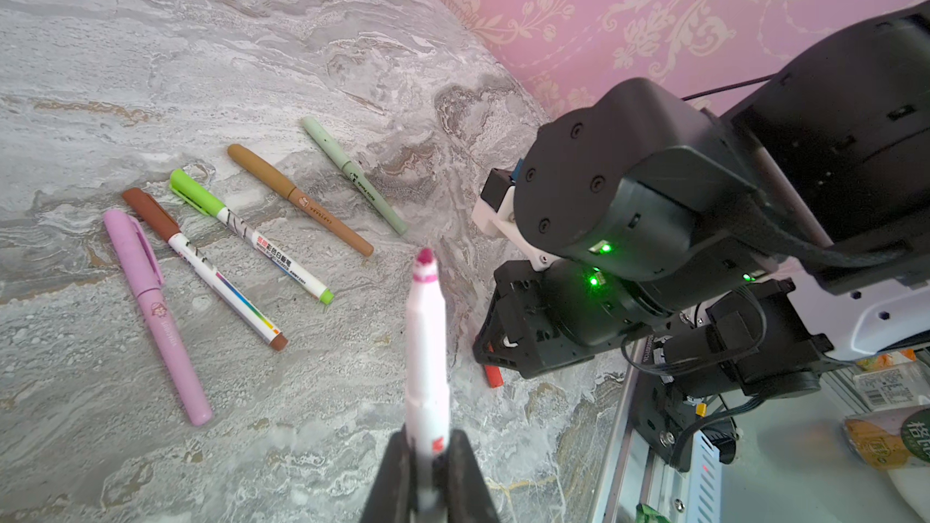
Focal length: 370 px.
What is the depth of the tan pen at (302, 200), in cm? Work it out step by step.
True size ~ 13.8 cm
Edges: (230, 146), (372, 252)
Size in the image = sqrt((372 - 230)**2 + (252 - 146)**2) = 177 px
Depth = focal length * true size / size in the image = 370 * 13.8 / 177 = 28.8 cm
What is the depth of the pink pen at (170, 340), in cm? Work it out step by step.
True size ~ 13.7 cm
Edges: (118, 210), (203, 423)
Size in the image = sqrt((203 - 118)**2 + (423 - 210)**2) = 229 px
Depth = focal length * true size / size in the image = 370 * 13.7 / 229 = 22.1 cm
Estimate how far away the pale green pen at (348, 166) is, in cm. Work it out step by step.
True size ~ 13.9 cm
Edges: (303, 118), (406, 230)
Size in the image = sqrt((406 - 303)**2 + (230 - 118)**2) = 152 px
Depth = focal length * true size / size in the image = 370 * 13.9 / 152 = 33.8 cm
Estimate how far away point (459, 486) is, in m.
0.073
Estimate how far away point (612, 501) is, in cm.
31.0
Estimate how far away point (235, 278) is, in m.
0.259
